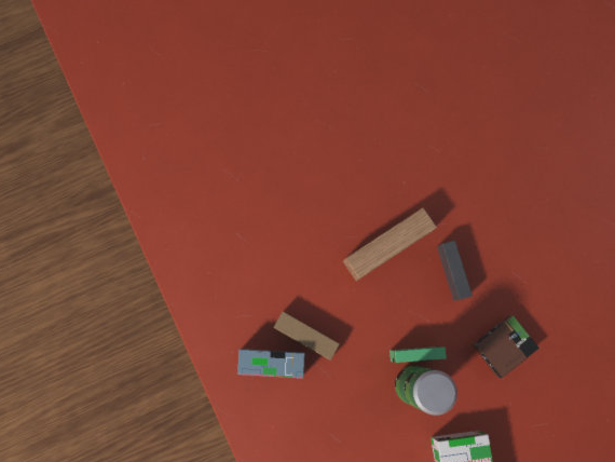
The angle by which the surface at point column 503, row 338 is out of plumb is 90°.
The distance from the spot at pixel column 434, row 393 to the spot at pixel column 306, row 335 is 19 centimetres.
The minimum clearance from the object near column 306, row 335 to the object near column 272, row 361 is 1 centimetre.
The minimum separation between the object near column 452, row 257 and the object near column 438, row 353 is 7 centimetres.
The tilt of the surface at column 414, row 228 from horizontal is 0°.
